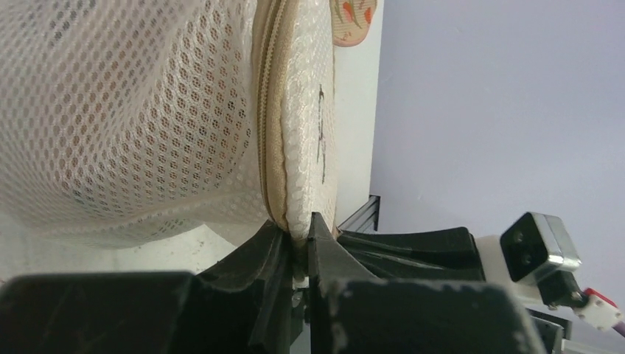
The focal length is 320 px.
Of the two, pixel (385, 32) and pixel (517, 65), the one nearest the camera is pixel (517, 65).
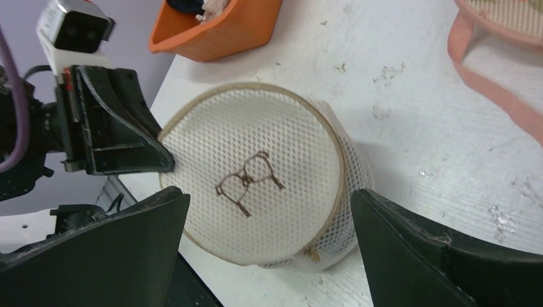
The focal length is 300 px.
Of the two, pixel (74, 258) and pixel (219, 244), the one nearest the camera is pixel (74, 258).
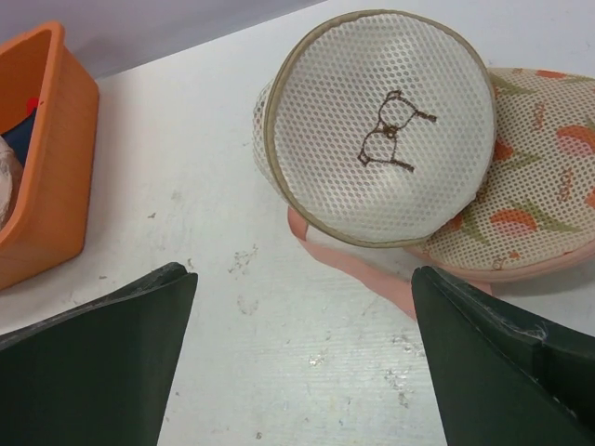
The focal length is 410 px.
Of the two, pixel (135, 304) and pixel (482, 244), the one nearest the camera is pixel (135, 304).
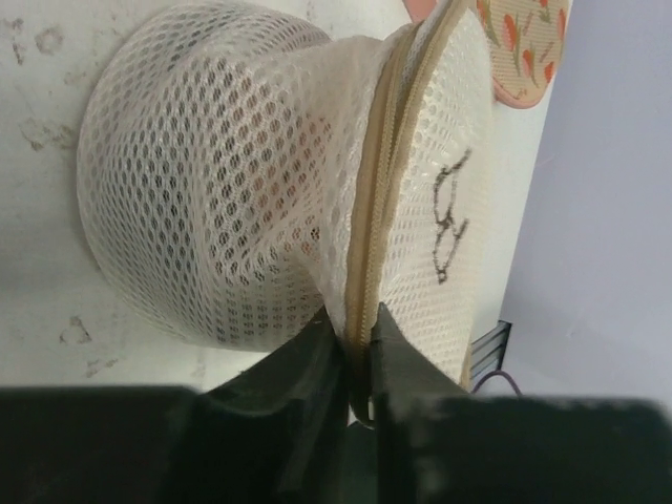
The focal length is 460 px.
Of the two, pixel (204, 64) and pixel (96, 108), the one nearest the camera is pixel (204, 64).
